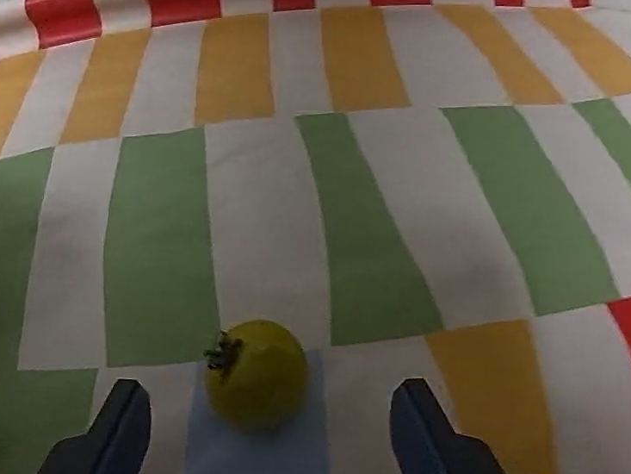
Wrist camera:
The real width of the small yellow-green tomato is roughly 27 millimetres.
The distance from the camera to the small yellow-green tomato is 129 millimetres.
